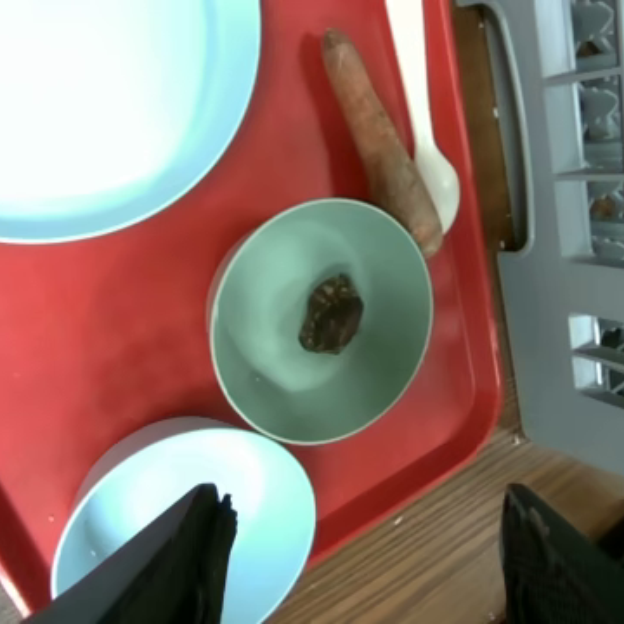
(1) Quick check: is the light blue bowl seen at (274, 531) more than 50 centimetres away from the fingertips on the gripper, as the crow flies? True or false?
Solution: false
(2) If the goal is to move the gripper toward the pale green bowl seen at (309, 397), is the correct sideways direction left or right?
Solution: left
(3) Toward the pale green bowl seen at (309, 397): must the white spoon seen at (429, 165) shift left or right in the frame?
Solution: left
